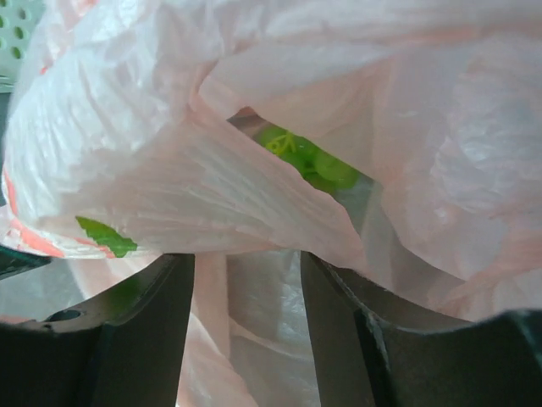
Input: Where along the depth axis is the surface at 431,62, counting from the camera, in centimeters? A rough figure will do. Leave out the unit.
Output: 17
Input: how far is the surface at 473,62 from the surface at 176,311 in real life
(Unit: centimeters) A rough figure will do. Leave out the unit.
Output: 17
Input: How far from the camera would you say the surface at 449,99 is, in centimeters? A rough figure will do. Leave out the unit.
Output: 17
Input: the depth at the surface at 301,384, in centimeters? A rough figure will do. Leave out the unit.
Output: 20
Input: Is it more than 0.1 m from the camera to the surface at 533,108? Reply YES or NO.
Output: YES
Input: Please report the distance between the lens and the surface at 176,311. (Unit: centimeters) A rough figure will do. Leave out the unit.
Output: 12
